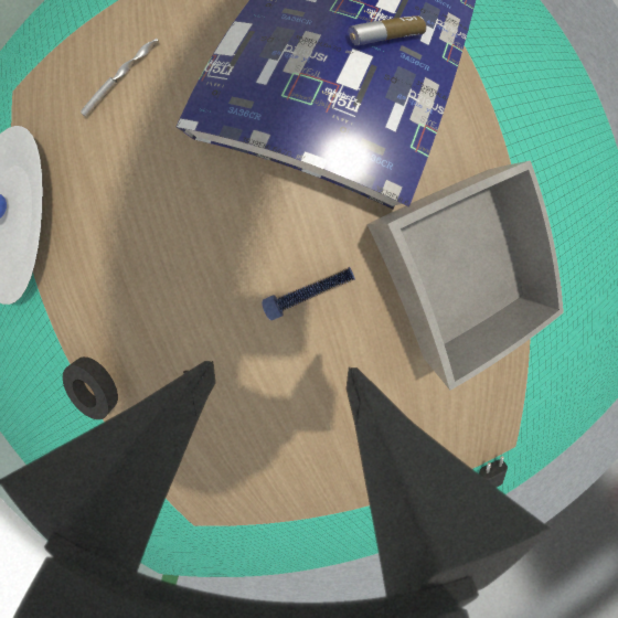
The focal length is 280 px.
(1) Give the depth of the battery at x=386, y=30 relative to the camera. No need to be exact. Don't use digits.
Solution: Ten centimetres.
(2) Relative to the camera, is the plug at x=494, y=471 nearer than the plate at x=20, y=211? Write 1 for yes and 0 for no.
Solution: 0
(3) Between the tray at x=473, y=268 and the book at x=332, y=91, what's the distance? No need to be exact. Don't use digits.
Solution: Sixteen centimetres.
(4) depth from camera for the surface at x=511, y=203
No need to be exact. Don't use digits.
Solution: Fifteen centimetres.
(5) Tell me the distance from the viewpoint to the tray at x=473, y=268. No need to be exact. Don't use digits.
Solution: Eighteen centimetres.
